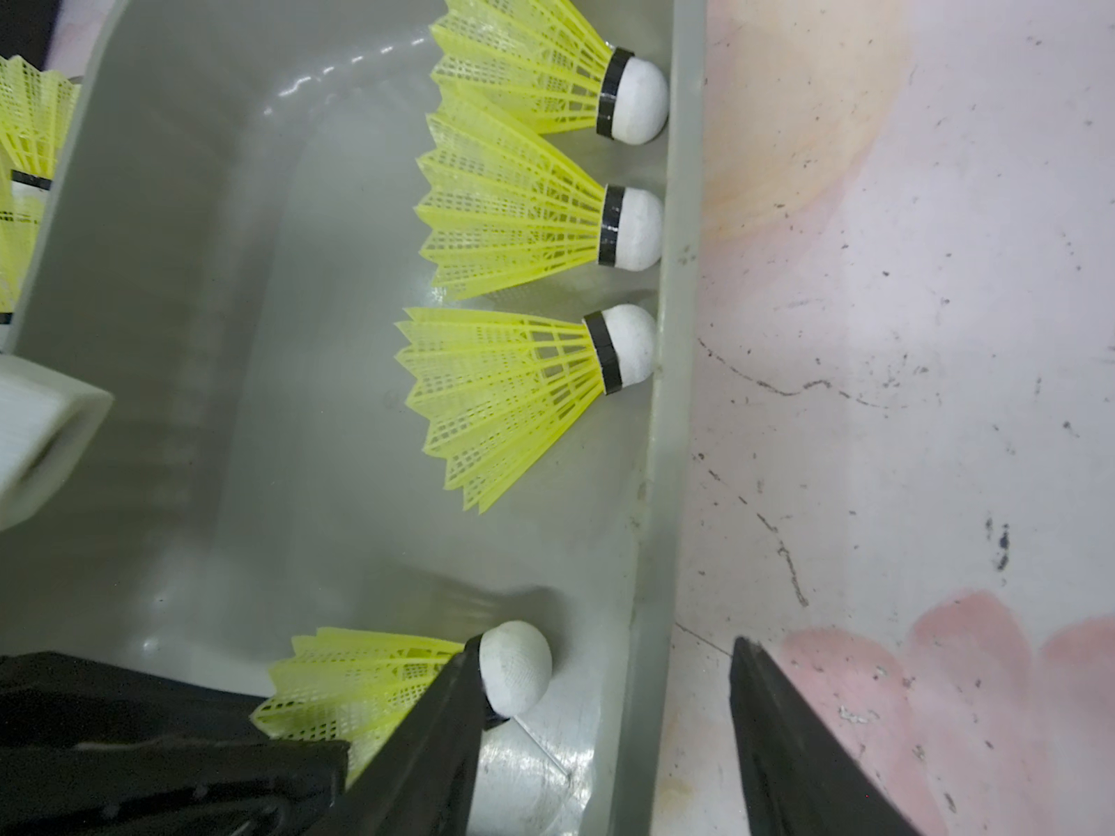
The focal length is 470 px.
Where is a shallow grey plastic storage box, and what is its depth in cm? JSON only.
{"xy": [253, 515], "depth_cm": 20.9}
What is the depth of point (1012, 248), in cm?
14.8
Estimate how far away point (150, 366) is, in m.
0.213
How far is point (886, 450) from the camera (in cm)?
14.8
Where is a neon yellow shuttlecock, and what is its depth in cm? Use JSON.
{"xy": [522, 219], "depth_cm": 15.1}
